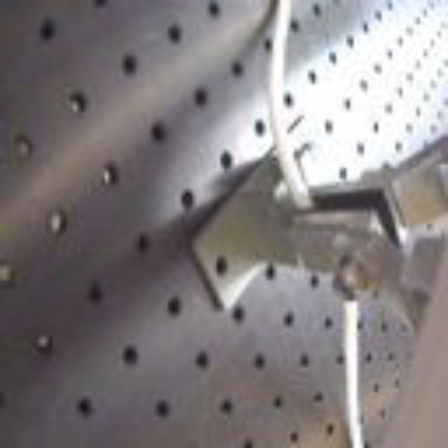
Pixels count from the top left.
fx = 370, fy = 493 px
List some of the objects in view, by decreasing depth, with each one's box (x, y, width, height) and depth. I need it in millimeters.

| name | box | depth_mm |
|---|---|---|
| white cable | [270, 0, 42, 210] | 153 |
| metal pegboard | [0, 0, 448, 448] | 138 |

